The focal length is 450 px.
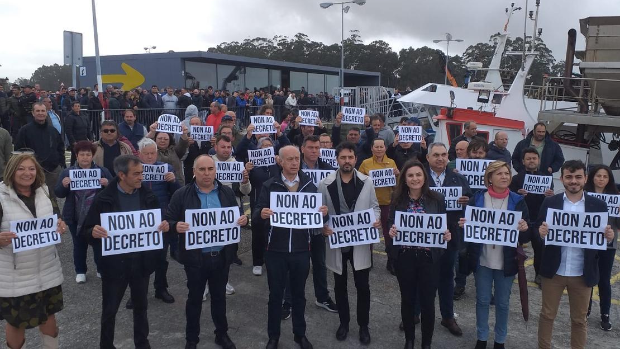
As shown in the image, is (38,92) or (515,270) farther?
(38,92)

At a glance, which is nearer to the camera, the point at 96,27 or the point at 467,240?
the point at 467,240

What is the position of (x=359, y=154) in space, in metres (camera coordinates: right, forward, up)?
(0.86, 7.88, 0.36)

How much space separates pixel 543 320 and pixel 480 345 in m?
0.67

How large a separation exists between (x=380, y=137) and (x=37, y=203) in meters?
5.91

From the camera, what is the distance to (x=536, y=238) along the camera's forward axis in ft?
15.2

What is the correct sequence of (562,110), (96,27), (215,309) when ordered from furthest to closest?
(96,27)
(562,110)
(215,309)

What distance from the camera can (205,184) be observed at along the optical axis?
4.59 metres

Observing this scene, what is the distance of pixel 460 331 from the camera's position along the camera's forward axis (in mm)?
5250

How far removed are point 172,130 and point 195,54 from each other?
71.6ft

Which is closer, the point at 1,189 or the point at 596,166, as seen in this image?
the point at 1,189

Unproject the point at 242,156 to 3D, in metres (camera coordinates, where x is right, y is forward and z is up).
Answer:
(-1.12, 7.51, 0.29)

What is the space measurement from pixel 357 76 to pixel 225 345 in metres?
46.2

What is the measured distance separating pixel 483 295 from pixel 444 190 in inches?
51.1

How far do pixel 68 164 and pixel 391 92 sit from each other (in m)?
19.1

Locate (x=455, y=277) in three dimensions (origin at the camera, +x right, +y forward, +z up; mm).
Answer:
(2105, 6569, -1490)

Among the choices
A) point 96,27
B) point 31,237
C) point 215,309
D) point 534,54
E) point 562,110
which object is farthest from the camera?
point 96,27

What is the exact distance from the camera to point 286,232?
4.55m

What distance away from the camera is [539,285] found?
684 centimetres

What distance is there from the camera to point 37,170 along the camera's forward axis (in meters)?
4.17

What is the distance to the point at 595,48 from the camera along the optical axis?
9.27 metres

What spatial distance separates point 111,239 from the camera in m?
4.23

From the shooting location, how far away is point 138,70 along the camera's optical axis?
29.0 metres
